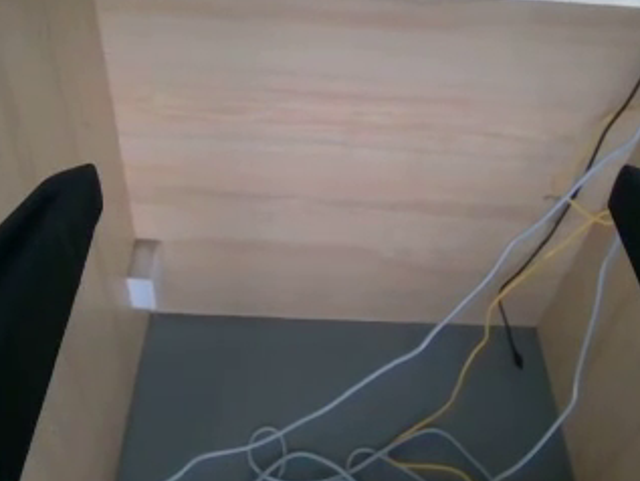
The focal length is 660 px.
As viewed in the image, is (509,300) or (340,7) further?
(509,300)

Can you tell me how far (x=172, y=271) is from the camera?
114.7 cm

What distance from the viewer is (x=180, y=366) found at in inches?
46.29

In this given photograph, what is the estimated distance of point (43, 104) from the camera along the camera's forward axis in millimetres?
648

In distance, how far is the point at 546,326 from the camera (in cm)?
122.3

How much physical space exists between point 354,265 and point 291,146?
0.278 m

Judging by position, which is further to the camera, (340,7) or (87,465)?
(87,465)

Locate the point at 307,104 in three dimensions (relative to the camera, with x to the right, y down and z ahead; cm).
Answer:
(-1.4, -17.7, 90.1)

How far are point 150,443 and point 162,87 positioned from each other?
0.564 meters

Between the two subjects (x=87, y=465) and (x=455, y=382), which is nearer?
(x=87, y=465)

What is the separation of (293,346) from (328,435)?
0.168 meters

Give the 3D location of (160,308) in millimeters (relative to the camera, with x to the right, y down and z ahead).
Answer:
(-280, 123, 1218)

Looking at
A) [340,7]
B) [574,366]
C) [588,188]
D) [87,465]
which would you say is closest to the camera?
[340,7]

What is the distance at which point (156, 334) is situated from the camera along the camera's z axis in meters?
1.208

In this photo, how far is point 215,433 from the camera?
111.3 centimetres

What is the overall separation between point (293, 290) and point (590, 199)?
1.647ft

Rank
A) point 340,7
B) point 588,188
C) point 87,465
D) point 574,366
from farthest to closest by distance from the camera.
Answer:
point 574,366 > point 588,188 > point 87,465 > point 340,7

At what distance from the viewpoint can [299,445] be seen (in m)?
1.111

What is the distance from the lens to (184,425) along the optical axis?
3.661 ft

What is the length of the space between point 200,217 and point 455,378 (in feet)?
1.707

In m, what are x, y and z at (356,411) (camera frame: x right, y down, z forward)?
(0.062, 0.286, 1.152)

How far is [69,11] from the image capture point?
2.310ft

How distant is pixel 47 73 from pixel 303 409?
70.1 cm
